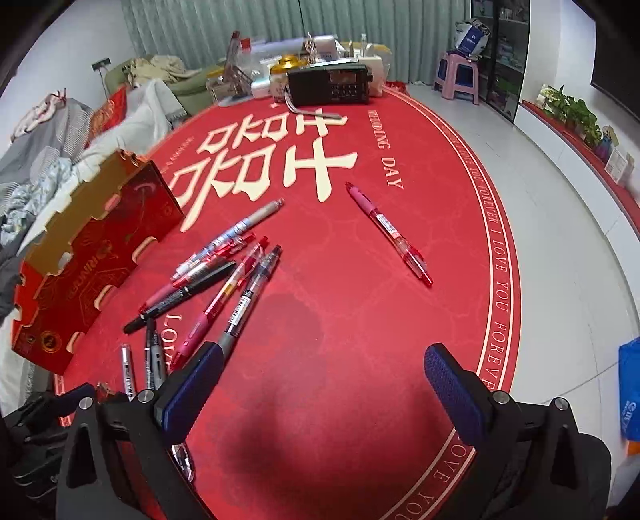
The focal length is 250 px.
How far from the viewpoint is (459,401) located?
7.2 centimetres

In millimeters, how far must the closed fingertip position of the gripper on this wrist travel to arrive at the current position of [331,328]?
47

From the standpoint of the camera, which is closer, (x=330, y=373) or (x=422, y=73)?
(x=330, y=373)

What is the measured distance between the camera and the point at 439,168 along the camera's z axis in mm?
271

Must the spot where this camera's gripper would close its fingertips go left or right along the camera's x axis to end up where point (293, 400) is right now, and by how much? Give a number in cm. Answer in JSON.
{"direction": "left", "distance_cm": 2.1}

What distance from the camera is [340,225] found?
0.23 metres

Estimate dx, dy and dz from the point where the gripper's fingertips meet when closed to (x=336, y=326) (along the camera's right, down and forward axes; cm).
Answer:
(0.9, 0.2, 4.8)

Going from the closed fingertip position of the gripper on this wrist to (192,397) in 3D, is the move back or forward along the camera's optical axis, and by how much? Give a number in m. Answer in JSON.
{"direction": "back", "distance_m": 0.053}

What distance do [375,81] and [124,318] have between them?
59.1cm

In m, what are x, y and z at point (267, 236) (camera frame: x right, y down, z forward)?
(-0.053, -0.036, 0.232)

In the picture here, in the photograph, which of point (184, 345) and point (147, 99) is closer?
point (184, 345)

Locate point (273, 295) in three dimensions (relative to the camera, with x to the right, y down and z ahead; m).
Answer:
(-0.039, 0.017, 0.196)

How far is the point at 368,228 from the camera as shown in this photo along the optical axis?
22.4 cm

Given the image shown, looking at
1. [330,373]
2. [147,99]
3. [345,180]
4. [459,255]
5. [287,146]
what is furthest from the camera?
[147,99]

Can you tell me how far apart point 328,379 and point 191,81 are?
6.772 ft

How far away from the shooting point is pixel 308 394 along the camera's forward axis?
15.2 cm

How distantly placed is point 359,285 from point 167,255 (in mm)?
210

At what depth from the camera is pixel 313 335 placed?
17.4 cm

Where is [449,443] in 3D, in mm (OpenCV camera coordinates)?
(84, 113, 120)

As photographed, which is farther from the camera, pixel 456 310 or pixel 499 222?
pixel 499 222

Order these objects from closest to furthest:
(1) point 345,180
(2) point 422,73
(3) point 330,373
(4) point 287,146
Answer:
(3) point 330,373, (1) point 345,180, (4) point 287,146, (2) point 422,73

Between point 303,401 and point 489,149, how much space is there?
1598mm

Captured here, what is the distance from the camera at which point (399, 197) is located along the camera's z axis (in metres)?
0.24

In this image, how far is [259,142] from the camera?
1.158 feet

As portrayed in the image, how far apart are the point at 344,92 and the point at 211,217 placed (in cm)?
36.2

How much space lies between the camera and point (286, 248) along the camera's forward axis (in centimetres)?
22.1

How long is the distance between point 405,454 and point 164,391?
5.63 inches
